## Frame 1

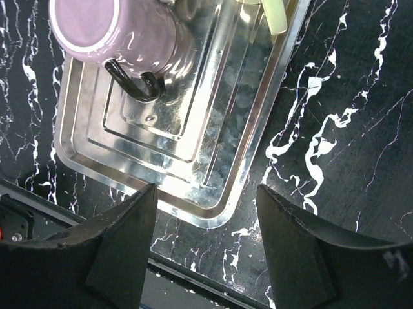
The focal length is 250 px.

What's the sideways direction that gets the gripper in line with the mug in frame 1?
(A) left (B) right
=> A
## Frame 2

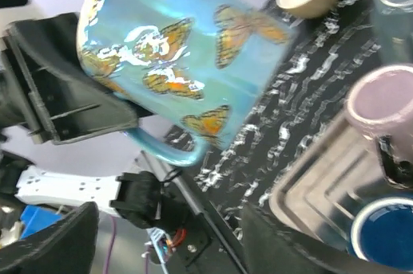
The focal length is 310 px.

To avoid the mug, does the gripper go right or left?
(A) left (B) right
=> A
